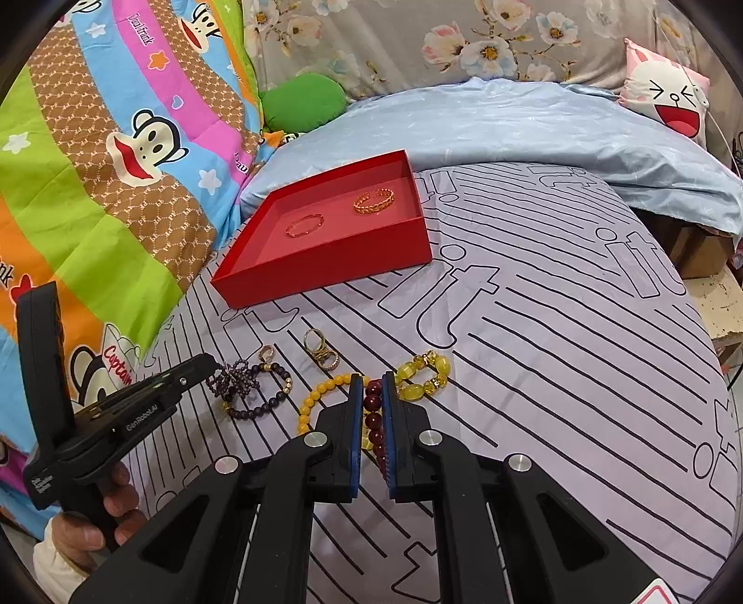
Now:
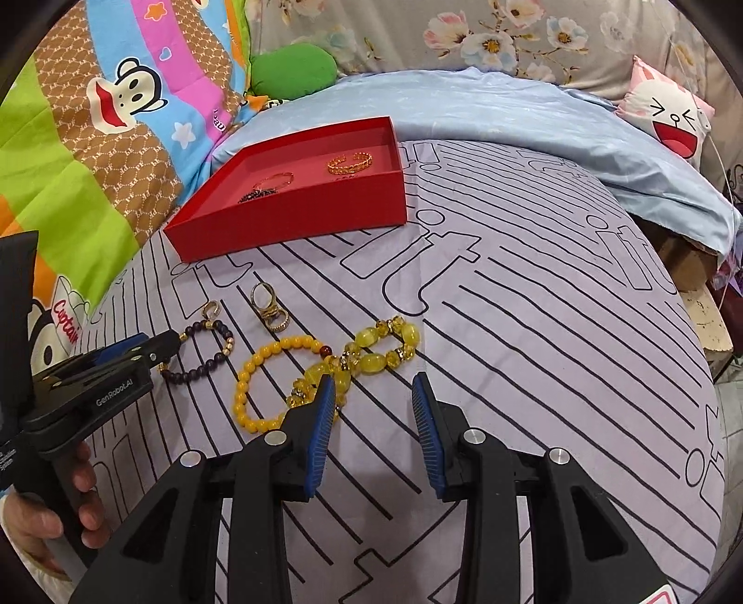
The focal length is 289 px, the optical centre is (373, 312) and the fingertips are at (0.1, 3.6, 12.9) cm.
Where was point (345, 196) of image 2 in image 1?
[376, 244]
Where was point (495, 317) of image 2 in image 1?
[513, 342]
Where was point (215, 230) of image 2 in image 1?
[260, 280]
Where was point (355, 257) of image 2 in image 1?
[391, 298]
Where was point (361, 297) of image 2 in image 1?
[399, 335]
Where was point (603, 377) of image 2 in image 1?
[611, 387]
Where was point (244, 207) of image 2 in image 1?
[284, 258]
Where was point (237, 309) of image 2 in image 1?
[290, 351]
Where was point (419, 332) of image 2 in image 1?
[449, 362]
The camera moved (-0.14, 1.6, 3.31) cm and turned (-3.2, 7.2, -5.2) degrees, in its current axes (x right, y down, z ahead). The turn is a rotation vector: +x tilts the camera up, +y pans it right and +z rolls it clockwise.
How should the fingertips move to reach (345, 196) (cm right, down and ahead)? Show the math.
In image 1: (376, 244)
Lens distortion: too large to triangulate
Estimated depth ≈ 21.5 cm
Right of the camera ≈ -2.2 cm
Down from the camera ≈ -9.2 cm
Offset = (right, down, depth) - fingertips = (-2.2, -9.2, 21.5) - (0.1, 3.6, 12.9) = (-2.3, -12.8, 8.6) cm
Between the fingers? no
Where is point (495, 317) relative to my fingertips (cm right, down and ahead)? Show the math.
In image 1: (513, 342)
Lens distortion: too large to triangulate
Estimated depth ≈ 16.7 cm
Right of the camera ≈ 7.6 cm
Down from the camera ≈ 0.3 cm
Offset = (right, down, depth) - fingertips = (7.6, 0.3, 16.7) - (0.1, 3.6, 12.9) = (7.5, -3.3, 3.8) cm
Between the fingers? no
